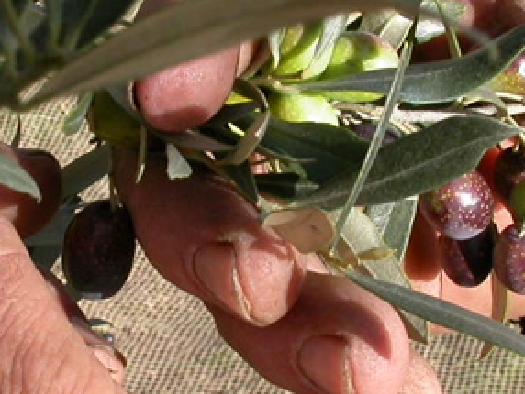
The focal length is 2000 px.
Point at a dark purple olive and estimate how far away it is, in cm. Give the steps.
Location: (98, 250)
Edges: (89, 299), (107, 200)
Size in the image = sqrt((107 - 89)^2 + (299 - 200)^2) = 101 px
Physical size ≈ 2.1 cm
Depth = focal length * physical size / size in the image = 2000 * 2.1 / 101 = 41.6 cm
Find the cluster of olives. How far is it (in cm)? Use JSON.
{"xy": [520, 193], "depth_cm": 41.6}
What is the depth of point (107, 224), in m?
0.42
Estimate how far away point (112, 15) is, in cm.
25.5
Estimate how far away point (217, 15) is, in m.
0.24
